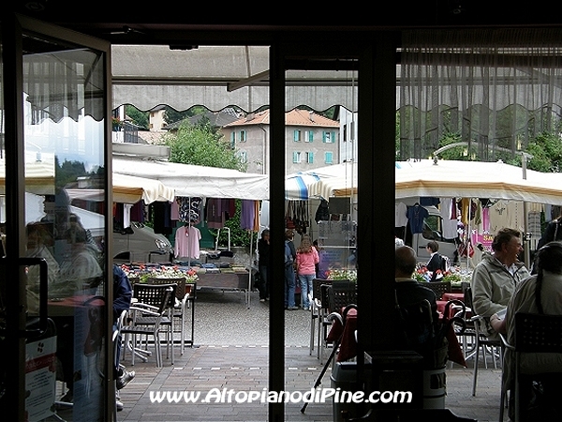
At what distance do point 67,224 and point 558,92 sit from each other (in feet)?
10.4

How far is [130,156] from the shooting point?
13.0 m

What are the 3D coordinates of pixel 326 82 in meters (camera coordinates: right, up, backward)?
(0.30, 0.85, -4.62)

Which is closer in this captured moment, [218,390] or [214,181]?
[218,390]

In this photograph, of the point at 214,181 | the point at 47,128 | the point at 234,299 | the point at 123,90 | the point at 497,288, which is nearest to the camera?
the point at 47,128

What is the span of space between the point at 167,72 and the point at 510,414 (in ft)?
13.5

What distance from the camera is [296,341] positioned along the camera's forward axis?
460cm

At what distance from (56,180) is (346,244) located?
6.09ft

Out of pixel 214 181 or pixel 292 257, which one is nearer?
pixel 292 257

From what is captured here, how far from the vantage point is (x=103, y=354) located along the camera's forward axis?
4.55m

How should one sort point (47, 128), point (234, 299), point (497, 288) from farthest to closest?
point (234, 299), point (497, 288), point (47, 128)

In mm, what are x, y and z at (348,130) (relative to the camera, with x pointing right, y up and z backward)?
(443, 522, -4551)

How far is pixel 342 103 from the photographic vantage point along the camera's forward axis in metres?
4.66

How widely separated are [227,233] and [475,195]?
51.2 ft

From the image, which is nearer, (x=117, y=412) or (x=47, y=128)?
(x=47, y=128)

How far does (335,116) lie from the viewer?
468cm

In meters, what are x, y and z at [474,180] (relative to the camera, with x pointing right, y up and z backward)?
(2.11, 0.33, -7.60)

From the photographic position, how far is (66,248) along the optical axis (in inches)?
169

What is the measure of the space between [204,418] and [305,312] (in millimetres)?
1363

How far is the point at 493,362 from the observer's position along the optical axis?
24.0 feet

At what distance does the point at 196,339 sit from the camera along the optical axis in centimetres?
955

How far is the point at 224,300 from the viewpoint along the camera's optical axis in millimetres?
13828

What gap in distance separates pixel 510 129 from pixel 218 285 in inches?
315
